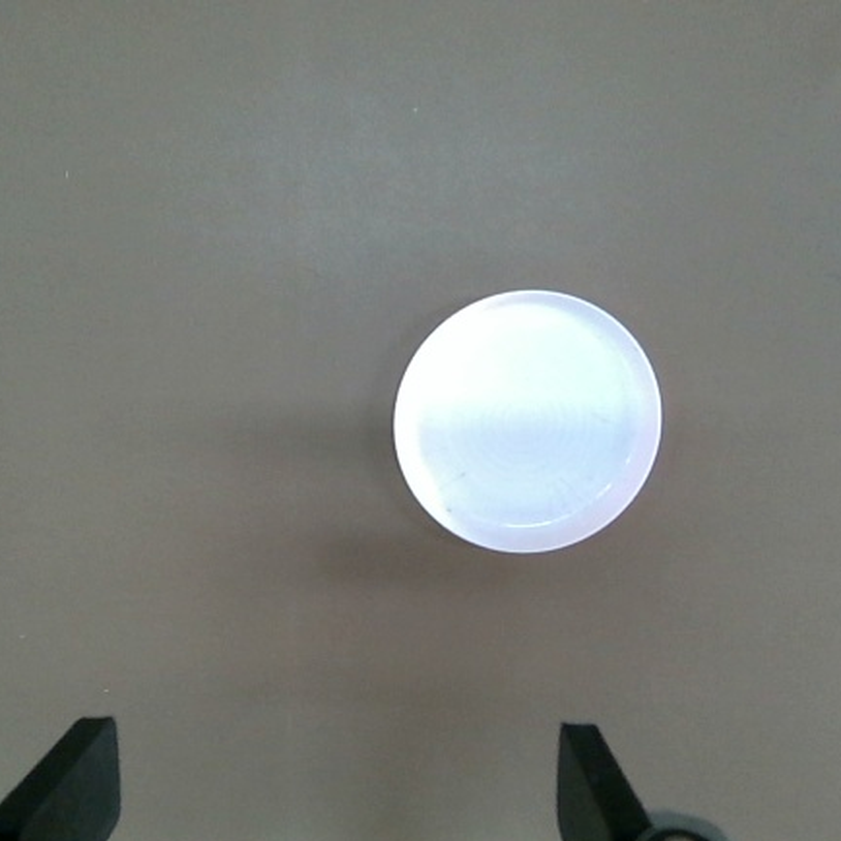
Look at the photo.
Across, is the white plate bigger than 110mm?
Yep
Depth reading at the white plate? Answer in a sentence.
The z-distance from the camera to the white plate is 523mm.
